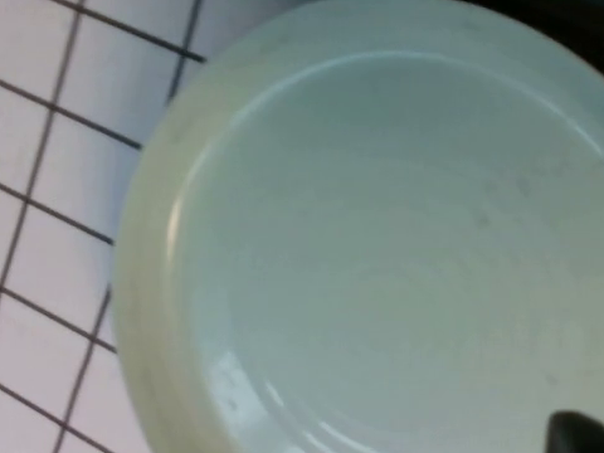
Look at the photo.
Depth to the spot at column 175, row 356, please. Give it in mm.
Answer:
309 mm
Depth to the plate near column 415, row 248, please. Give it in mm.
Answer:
283 mm
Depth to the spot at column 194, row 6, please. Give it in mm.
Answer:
311 mm
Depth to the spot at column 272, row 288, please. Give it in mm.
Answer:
299 mm
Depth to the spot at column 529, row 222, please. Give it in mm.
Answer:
268 mm
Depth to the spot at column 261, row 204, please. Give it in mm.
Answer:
298 mm
